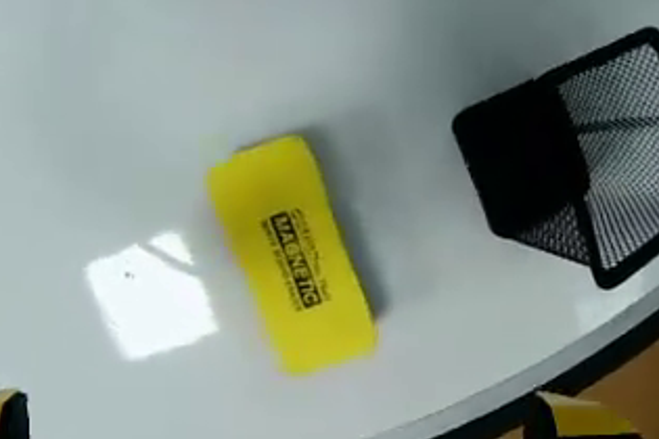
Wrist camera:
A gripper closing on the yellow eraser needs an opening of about 2 inches.
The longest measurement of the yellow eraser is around 4 inches.
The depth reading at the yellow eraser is 8 inches.
